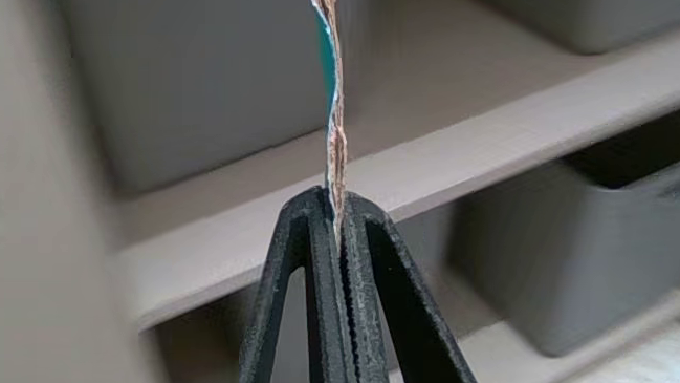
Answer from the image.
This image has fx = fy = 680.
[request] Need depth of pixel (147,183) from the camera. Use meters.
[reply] about 0.515 meters
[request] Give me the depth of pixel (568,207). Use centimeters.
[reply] about 74.9 centimeters
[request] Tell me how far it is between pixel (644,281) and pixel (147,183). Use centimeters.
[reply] about 61.9 centimeters
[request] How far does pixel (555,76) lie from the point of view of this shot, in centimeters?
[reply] about 65.5 centimeters
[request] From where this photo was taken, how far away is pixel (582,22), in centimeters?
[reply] about 67.1 centimeters
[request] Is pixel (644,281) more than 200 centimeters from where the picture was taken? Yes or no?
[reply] no
